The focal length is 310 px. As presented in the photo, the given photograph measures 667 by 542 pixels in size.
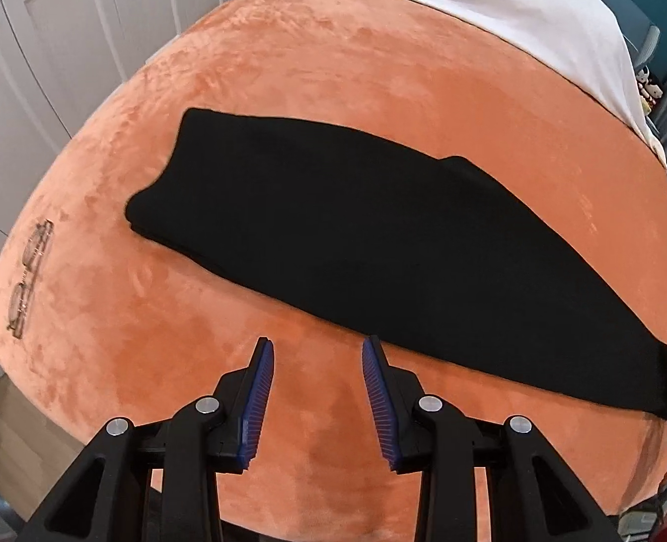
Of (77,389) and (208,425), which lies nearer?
(208,425)

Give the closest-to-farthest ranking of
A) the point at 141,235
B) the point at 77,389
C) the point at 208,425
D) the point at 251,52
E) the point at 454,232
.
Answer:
1. the point at 208,425
2. the point at 77,389
3. the point at 141,235
4. the point at 454,232
5. the point at 251,52

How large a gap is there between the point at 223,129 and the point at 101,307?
233 mm

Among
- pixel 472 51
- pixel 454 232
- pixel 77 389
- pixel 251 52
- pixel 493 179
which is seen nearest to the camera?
pixel 77 389

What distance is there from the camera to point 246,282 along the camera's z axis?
25.4cm

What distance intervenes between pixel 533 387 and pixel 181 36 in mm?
794

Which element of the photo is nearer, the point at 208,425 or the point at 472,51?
the point at 208,425

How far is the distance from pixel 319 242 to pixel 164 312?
0.152 meters

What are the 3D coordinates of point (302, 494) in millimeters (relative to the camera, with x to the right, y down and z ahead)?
(-22, 178, 198)

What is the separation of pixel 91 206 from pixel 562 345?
21.87 inches

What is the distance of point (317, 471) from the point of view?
206mm

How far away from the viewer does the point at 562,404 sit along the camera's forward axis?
0.833 feet

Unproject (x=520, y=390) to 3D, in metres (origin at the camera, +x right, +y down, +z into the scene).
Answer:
(0.193, 0.122, 0.255)

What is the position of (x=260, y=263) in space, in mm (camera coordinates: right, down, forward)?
(-63, -7, 261)

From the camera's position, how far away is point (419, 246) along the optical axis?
0.292m

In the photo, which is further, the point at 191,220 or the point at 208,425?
the point at 191,220

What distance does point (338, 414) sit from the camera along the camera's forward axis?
226 mm

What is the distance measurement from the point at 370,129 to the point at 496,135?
220 mm

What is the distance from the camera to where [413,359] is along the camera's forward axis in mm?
254

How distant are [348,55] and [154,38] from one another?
107.6 centimetres

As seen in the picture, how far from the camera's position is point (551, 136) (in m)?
0.446

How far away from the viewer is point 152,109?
1.048ft

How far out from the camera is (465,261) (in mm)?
294
